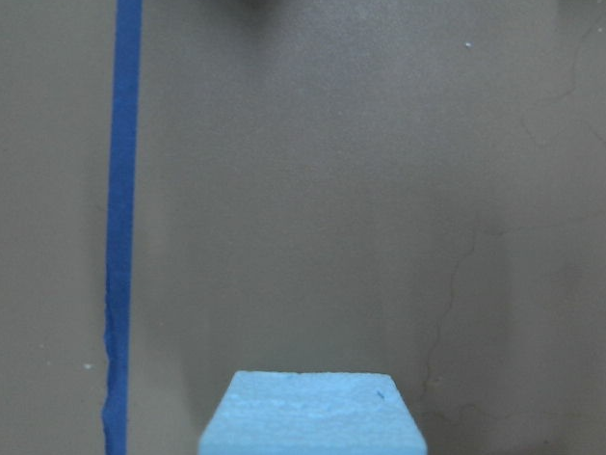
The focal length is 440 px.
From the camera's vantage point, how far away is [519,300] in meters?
0.165

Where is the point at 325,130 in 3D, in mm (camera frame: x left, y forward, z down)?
(-8, 168, -37)

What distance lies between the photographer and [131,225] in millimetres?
168

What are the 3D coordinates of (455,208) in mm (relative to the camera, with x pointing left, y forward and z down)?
(-57, 166, -7)

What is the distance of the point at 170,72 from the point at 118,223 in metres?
0.060

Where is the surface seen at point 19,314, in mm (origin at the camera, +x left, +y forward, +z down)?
(107, 169, 33)

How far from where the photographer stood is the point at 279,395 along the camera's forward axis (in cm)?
14.1

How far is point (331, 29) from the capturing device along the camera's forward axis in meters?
0.168

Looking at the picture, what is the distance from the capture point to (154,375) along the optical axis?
0.549 ft

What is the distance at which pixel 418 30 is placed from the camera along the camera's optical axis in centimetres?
16.7

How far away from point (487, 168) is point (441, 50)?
0.156ft

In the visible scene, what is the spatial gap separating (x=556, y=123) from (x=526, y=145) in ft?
0.045

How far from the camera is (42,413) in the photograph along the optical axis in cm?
16.8

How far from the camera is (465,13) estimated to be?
16.7 cm

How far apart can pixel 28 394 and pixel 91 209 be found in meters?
0.074

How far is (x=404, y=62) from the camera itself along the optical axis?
0.167m

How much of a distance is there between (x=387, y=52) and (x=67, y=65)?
0.122 metres

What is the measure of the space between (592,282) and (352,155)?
0.101 metres
